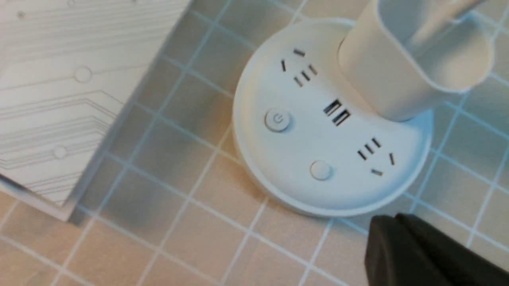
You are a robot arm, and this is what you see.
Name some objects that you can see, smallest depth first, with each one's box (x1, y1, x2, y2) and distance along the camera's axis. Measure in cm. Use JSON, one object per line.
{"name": "white stick", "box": [405, 0, 487, 56], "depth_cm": 18.2}
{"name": "white plastic cup", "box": [338, 0, 494, 122], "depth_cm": 19.6}
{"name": "white round device", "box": [233, 19, 433, 216], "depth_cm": 22.6}

